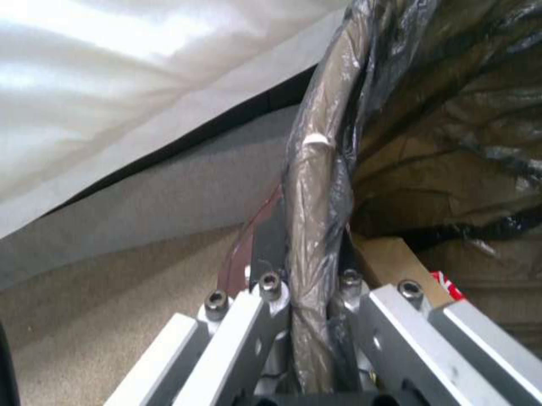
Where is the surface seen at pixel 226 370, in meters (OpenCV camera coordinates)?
(-0.011, 0.032, 0.071)

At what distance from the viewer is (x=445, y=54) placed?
6.05 inches

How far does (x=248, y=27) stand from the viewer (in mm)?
296

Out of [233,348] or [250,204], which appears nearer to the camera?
[233,348]

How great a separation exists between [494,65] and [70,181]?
408mm

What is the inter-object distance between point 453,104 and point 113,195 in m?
0.469

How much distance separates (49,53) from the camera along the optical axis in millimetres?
235

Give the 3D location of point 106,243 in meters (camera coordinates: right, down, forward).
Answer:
(-0.315, 0.056, 0.527)

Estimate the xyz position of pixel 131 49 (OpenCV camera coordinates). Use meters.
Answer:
(-0.131, -0.110, 0.258)

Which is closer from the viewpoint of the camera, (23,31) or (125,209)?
(23,31)

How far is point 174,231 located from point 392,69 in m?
0.486

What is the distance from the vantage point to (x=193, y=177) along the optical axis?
460 mm

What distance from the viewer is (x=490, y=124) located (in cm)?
20.1

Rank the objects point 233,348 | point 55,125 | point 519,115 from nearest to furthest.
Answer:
1. point 233,348
2. point 519,115
3. point 55,125

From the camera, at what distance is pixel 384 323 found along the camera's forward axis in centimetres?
8.1

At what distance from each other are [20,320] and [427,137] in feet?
2.233

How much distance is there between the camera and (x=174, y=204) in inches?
19.29

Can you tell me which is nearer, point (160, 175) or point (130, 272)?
point (160, 175)

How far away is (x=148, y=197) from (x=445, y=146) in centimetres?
42.8

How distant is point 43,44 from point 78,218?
307mm

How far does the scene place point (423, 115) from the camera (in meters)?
0.196

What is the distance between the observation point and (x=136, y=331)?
478 millimetres

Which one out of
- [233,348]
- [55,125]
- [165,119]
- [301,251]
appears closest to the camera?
[233,348]
